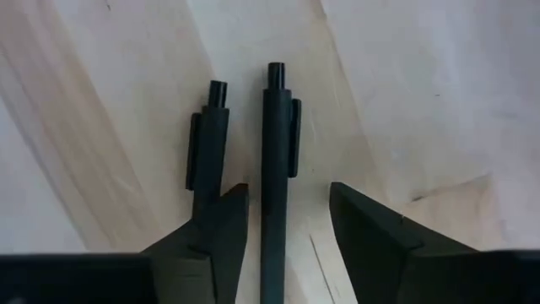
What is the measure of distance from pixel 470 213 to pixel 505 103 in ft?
0.152

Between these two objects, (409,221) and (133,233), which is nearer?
(409,221)

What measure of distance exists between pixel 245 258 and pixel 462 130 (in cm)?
10.2

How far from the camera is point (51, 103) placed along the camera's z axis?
103mm

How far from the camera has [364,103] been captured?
0.347 feet

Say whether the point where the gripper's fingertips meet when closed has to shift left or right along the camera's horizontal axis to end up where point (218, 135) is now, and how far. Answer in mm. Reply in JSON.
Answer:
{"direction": "left", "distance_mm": 29}

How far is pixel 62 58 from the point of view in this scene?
10.1 cm

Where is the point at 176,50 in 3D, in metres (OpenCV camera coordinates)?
(-0.034, -0.037, 0.101)

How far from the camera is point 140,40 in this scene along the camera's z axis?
0.329ft

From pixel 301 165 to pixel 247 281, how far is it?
0.177ft

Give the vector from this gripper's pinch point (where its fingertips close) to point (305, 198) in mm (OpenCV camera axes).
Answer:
(4, 0, 1)

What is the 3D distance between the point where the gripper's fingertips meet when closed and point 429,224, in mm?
58

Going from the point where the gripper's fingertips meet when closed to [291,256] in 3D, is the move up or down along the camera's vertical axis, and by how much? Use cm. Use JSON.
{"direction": "down", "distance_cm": 2.5}

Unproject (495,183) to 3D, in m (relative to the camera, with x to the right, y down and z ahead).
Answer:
(0.094, 0.013, 0.112)

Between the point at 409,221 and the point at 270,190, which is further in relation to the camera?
the point at 270,190

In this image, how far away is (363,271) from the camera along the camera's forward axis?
79 mm

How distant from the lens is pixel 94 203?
0.108 metres

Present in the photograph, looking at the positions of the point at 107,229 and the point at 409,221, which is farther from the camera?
the point at 107,229

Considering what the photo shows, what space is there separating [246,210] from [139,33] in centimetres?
7.5

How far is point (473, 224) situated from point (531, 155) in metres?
0.036

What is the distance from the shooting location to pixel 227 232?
71 mm

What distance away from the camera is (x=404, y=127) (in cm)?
10.8

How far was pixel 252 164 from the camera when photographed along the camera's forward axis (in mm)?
108

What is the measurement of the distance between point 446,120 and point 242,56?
0.084m

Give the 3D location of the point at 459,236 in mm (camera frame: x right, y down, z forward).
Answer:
(81, 36, 115)
